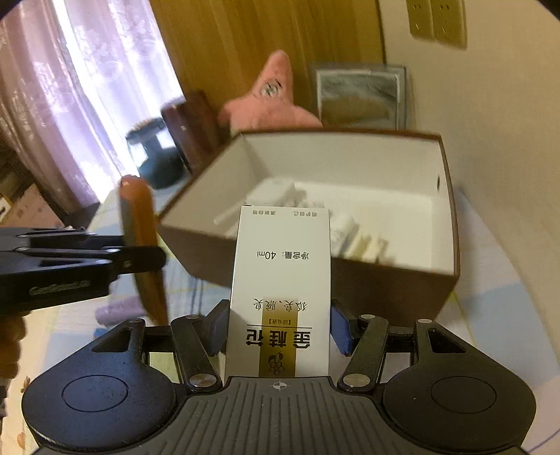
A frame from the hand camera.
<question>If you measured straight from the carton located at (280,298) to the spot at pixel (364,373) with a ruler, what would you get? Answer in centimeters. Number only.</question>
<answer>7.4</answer>
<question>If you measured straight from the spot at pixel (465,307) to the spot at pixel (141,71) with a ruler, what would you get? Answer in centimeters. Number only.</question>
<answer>165.3</answer>
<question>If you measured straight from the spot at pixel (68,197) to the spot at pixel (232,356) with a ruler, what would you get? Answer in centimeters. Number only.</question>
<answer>222.4</answer>
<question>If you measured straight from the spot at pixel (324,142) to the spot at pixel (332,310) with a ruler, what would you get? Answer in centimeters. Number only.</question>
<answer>33.2</answer>
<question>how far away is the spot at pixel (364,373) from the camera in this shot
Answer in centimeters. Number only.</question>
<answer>6.0</answer>
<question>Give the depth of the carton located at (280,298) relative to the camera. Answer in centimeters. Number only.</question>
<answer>13.0</answer>
